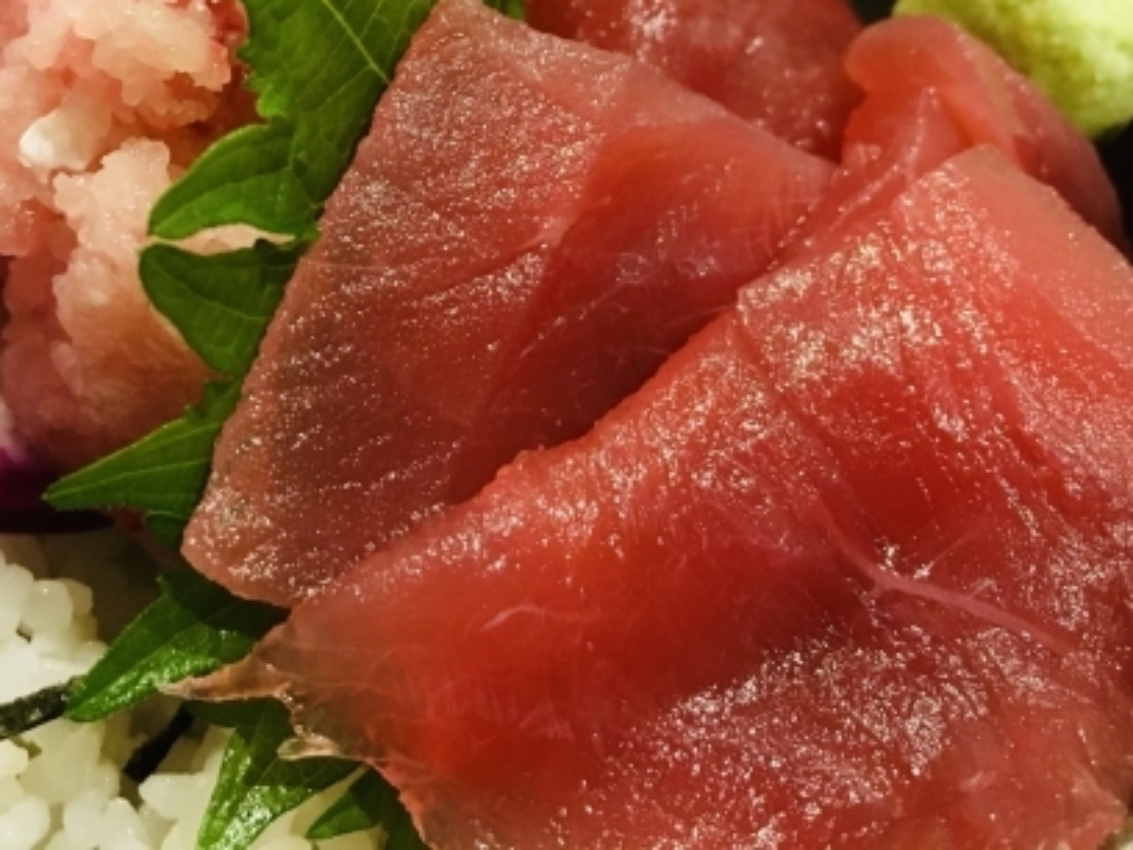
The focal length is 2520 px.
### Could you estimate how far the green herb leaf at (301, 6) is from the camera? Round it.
17 cm.

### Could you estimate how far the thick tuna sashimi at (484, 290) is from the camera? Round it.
17 cm.

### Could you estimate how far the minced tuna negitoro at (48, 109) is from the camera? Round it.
18 cm.

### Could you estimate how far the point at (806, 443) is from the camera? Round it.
16 cm.

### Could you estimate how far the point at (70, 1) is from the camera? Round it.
18 cm.

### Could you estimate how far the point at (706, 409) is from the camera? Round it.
16 cm.

